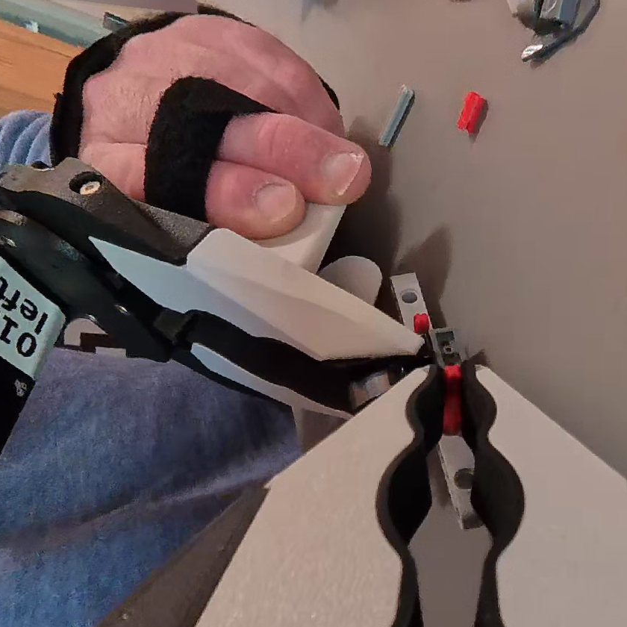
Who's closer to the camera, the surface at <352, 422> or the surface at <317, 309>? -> the surface at <352, 422>
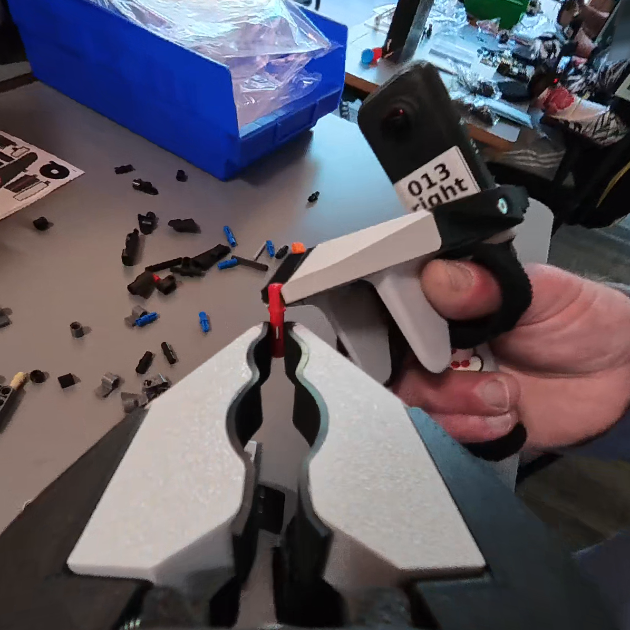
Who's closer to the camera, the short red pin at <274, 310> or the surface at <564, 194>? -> the short red pin at <274, 310>
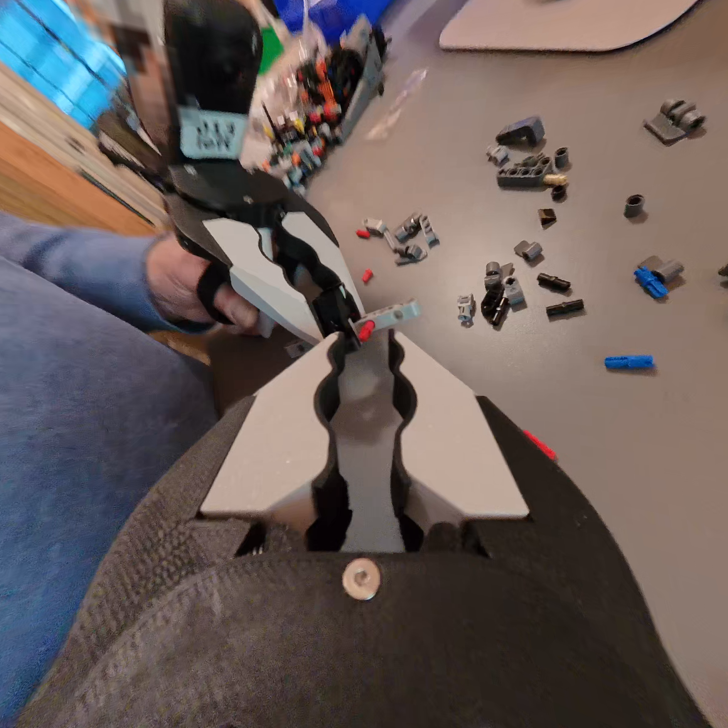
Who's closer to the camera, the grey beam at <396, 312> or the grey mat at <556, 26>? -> the grey beam
